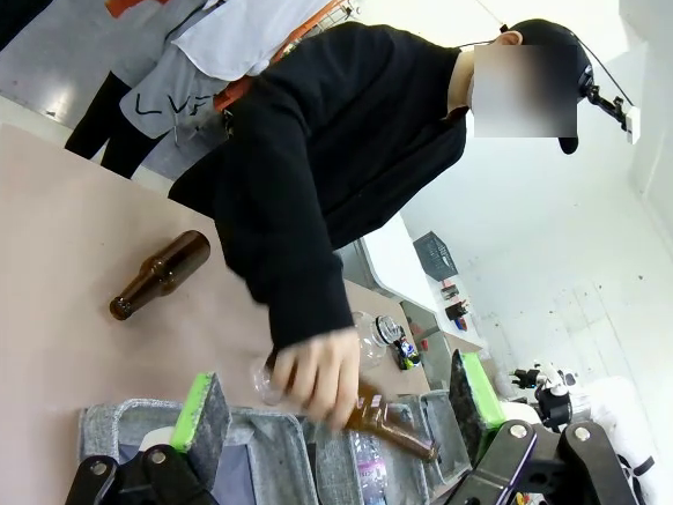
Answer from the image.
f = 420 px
Of the point at 72,461 and the point at 84,400, the more distant from the viewpoint is the point at 84,400.
In this image, the depth of the point at 335,392 is roughly 37.7 centimeters.
The point at 246,150 has a depth from the camera of 46.9 centimeters.
The camera sees the point at 309,329 at a depth of 38.9 centimeters.
The actual distance between the point at 84,400 and the point at 78,335 is close to 7.2 centimeters.
The point at 309,329 lies at a distance from the point at 230,86 of about 100.7 centimeters.
A string stretched from the point at 246,150 to the point at 72,461 would measure 38.8 centimeters.
From the viewpoint of this photo, the point at 230,86 is 116.4 centimeters away.
